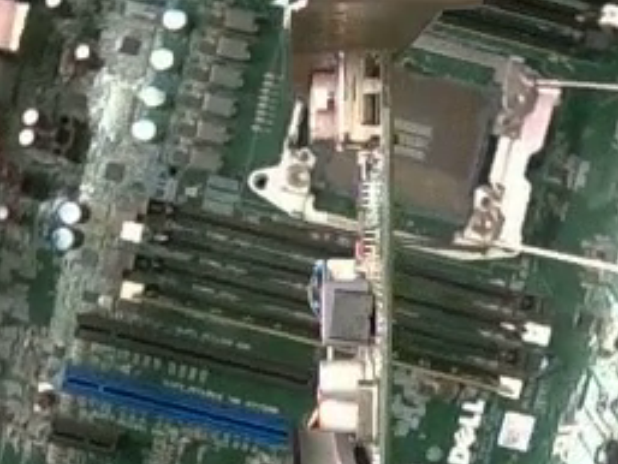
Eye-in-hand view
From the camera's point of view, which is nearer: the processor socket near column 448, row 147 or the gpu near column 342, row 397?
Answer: the gpu
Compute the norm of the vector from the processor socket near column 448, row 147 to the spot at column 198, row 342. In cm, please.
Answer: 11.5 cm
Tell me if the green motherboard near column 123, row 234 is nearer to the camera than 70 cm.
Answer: yes
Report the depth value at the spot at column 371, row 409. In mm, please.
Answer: 151 mm
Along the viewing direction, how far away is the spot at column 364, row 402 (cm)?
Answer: 15.2 cm
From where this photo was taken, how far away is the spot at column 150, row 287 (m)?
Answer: 0.339 m
